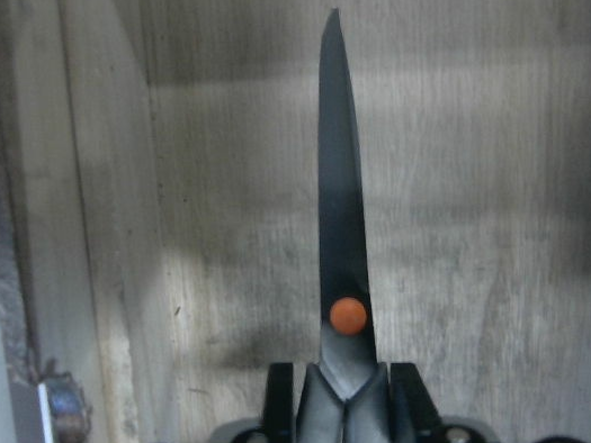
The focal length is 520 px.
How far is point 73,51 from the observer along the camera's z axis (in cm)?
14.7

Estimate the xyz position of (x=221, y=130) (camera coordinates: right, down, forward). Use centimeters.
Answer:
(-2.6, -3.2, 18.4)

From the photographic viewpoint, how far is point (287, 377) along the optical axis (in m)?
0.15

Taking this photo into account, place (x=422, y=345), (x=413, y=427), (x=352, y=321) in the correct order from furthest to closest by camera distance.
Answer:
(x=422, y=345), (x=352, y=321), (x=413, y=427)

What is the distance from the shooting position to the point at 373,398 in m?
0.14

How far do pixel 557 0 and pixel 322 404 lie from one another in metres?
0.15

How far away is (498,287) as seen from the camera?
187 mm

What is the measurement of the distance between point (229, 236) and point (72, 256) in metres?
0.06

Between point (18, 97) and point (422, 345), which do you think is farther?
point (422, 345)

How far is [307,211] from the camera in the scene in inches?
7.39

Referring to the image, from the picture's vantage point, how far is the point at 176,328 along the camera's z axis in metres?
0.20

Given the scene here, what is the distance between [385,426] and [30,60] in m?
0.13

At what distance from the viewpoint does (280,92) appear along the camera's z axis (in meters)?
0.18

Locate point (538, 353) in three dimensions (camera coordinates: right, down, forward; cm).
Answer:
(8.9, 4.8, 19.1)

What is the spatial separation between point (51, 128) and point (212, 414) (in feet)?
0.41

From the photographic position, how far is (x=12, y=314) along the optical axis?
0.13 m

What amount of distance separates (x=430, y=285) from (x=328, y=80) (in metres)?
0.08

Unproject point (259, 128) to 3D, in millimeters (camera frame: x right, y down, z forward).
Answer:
(-13, -33, 183)

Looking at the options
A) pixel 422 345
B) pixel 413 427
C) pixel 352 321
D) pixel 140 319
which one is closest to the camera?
pixel 413 427

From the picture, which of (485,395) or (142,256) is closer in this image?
(142,256)

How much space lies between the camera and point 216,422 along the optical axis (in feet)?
0.68

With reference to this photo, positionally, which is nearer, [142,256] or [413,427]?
[413,427]
